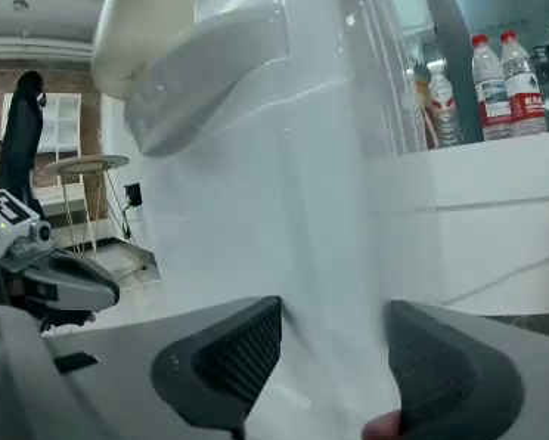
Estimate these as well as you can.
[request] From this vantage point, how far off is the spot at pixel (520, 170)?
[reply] The range from the camera to the spot at pixel (520, 170) is 185 millimeters.
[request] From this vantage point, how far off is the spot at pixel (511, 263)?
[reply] The range from the camera to the spot at pixel (511, 263) is 213 millimeters.
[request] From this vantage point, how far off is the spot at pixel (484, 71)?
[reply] The range from the camera to the spot at pixel (484, 71) is 237 millimeters.
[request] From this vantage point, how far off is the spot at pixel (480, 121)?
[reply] The range from the camera to the spot at pixel (480, 121) is 342 millimeters.
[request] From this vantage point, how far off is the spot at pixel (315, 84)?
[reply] The range from the camera to the spot at pixel (315, 84) is 88 millimeters.
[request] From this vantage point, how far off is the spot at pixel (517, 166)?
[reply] The range from the camera to the spot at pixel (517, 166) is 187 millimeters.
